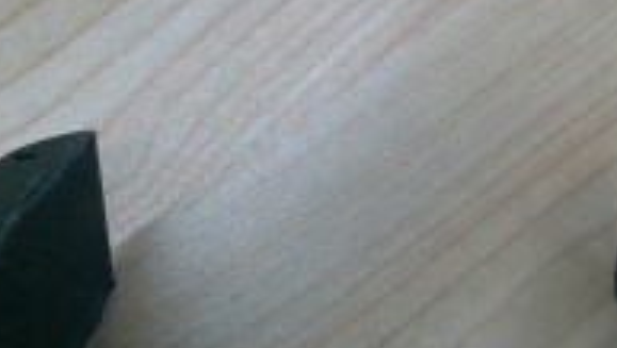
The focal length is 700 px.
please estimate depth for the point at (535,17)
Give it in m. Leave out the unit. 0.124
The point at (155,145) is how far from the point at (535,17)? Give it in m. Leave out the unit. 0.070
Tell me how far into the scene the point at (238,202) sits, measured from the camera. Give it in m. Leave out the unit. 0.108
the camera and the point at (538,257) less than 0.2 m apart? (yes/no) Yes
Next, the distance between the point at (538,257) and the point at (238,202). Give it in m. Leave out the unit. 0.047
Is the separation between the point at (155,145) and the camera under 0.22 m? (yes/no) Yes
What's the distance from my viewpoint to the point at (484,231)? Give it in m. Leave out the unit. 0.106
